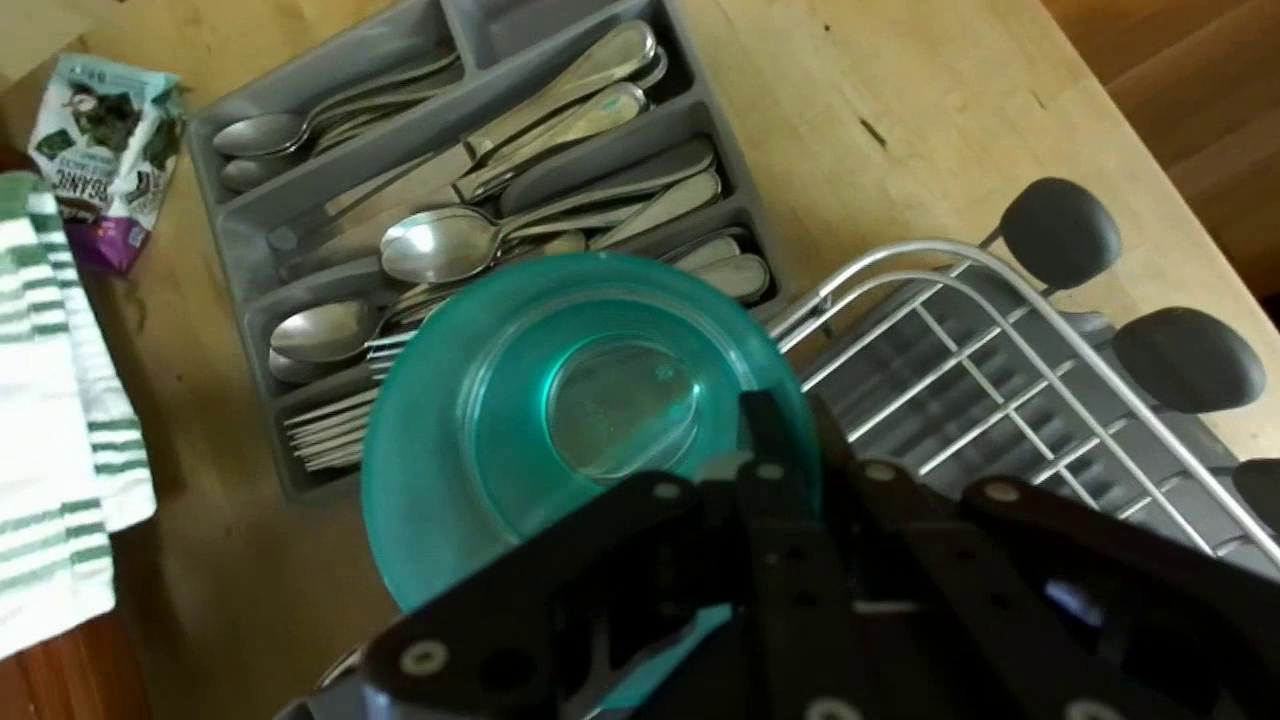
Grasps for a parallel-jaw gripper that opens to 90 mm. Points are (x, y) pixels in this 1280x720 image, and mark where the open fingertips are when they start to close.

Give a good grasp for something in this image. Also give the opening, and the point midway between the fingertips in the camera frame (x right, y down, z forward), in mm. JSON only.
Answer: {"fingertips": [[963, 287], [1146, 203]], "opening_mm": 68, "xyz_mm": [151, -43, 273]}

